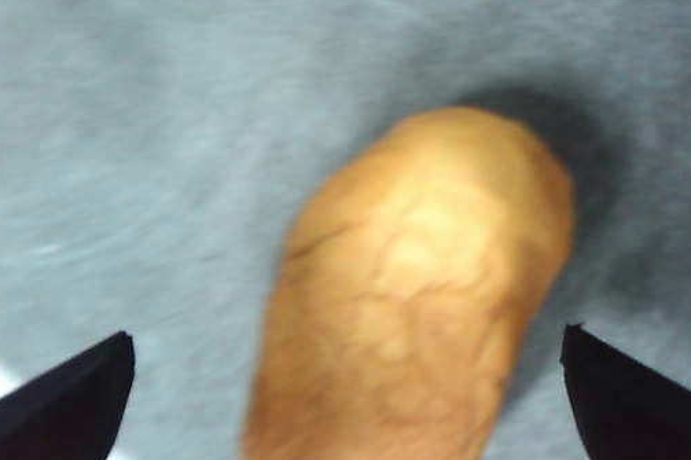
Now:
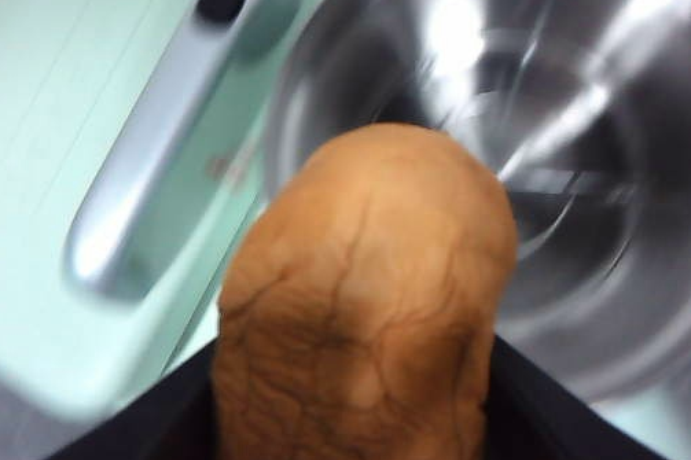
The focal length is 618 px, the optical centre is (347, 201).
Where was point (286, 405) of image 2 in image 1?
moved
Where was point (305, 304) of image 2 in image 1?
moved
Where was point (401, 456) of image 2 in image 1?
moved
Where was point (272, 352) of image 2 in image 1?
moved
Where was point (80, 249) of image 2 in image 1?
out of view
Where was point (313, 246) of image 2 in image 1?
moved
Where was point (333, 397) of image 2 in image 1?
moved
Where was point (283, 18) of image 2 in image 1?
out of view
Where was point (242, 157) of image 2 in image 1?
out of view
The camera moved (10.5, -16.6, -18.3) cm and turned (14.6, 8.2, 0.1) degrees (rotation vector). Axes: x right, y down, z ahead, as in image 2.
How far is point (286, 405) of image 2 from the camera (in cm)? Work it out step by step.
Match in image 1: it moved, so can't triangulate
Depth ≈ 9.0 cm
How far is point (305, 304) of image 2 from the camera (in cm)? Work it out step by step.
Match in image 1: it moved, so can't triangulate
Depth ≈ 8.9 cm
